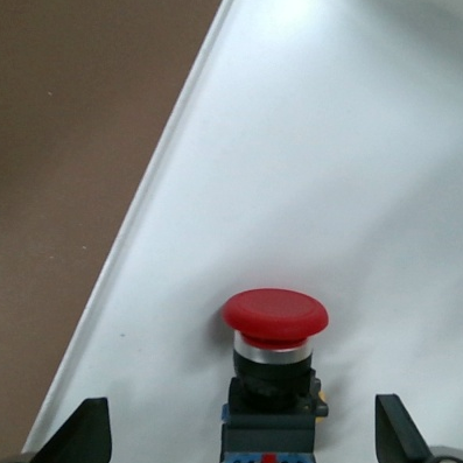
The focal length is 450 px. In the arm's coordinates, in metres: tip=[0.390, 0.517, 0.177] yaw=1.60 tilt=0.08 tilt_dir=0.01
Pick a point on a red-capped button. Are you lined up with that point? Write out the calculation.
Red-capped button: at (275, 318)
Spot straight below the gripper: (243, 392)
Gap right in the image: about 0.013 m
Gap up in the image: about 0.032 m
Image right, in the arm's axes = (cos(yaw), sin(yaw)) = (cos(1.60), sin(1.60)) = (-0.029, 1.000)
Image up, in the arm's axes = (-sin(yaw), cos(yaw)) = (-1.000, -0.029)
Move = gap right * image right + gap up * image up = 0.013 * (-0.029, 1.000) + 0.032 * (-1.000, -0.029) = (-0.032, 0.012) m
Target = tip + move = (0.390, 0.517) + (-0.032, 0.012) = (0.358, 0.529) m
Length of the move = sqrt((-0.032)^2 + 0.012^2) = 0.034 m
Lined up (within 0.02 m)? 0.034 >= 0.02, so no
